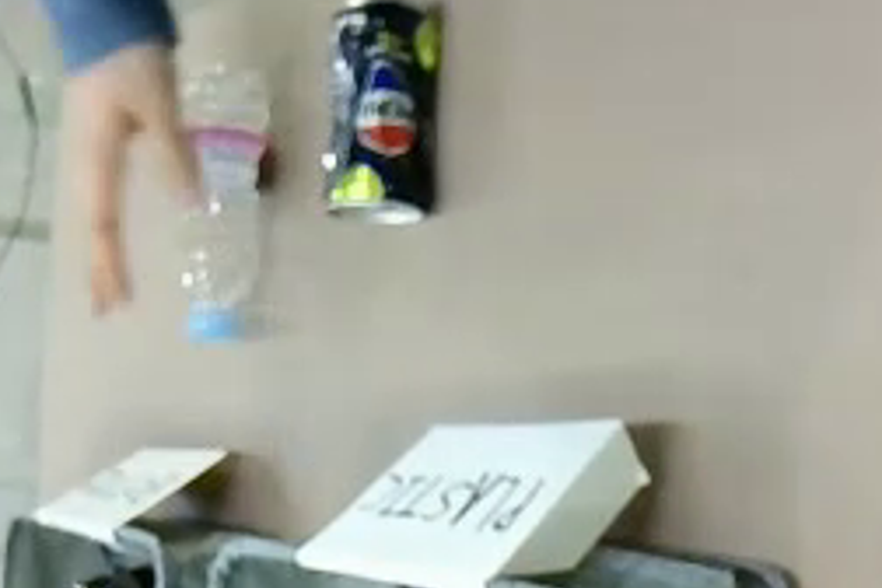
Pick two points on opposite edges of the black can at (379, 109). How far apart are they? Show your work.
Actual span ≈ 5.4 cm
Edges: (332, 108), (437, 111)
Apparent span = √((437 − 332)² + (111 − 108)²) = 105 px
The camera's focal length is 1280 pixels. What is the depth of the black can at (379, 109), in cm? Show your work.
Depth = focal length × actual span / apparent span = 1280 × 5.4 / 105 = 65.8 cm
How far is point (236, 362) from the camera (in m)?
0.815
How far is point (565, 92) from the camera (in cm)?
59.0
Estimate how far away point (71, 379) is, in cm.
102.3
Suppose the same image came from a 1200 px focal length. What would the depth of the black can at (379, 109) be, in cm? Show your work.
Depth = focal length × actual span / apparent span = 1200 × 5.4 / 105 = 61.7 cm
